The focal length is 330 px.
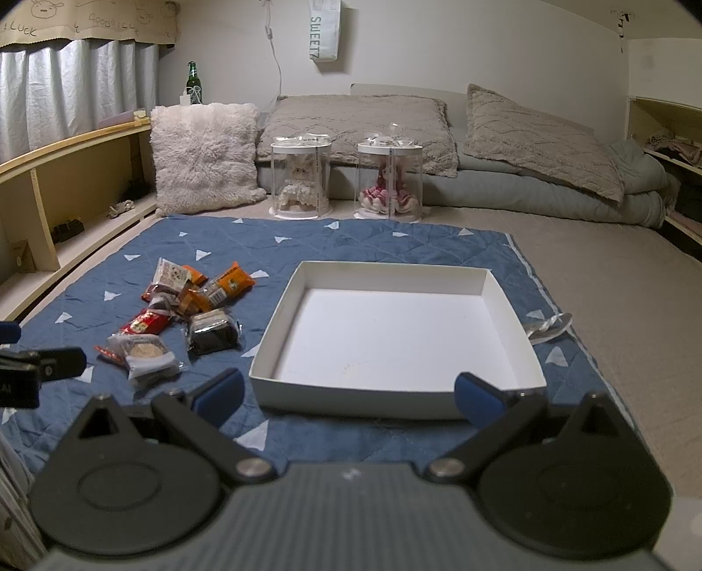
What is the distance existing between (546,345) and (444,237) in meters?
0.407

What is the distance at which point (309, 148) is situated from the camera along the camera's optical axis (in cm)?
84.7

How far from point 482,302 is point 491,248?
250 mm

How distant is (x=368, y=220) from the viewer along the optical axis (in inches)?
32.13

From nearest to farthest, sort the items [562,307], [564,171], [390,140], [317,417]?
[317,417] → [562,307] → [390,140] → [564,171]

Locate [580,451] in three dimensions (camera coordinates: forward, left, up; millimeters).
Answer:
(52, -50, -34)

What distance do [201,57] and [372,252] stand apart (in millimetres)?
1382

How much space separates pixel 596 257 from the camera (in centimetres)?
74.3

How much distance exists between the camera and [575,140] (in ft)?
3.249

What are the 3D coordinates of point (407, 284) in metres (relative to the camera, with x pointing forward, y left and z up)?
(0.552, -0.096, 0.022)

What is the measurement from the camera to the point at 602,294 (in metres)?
0.575

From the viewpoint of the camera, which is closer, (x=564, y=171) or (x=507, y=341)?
(x=507, y=341)

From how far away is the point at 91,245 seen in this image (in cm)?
64.7

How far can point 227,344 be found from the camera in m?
0.431

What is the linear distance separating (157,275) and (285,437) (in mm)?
367

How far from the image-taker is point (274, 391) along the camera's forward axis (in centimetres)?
31.6

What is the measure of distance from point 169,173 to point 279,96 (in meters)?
0.701

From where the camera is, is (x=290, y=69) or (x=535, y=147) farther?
(x=290, y=69)

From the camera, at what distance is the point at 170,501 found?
1.64 inches

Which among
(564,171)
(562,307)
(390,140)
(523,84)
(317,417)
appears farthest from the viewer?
(523,84)

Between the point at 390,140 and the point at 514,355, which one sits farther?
the point at 390,140

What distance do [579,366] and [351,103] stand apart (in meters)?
1.217

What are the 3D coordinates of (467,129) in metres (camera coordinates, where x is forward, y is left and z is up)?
(1.129, -0.468, 0.678)
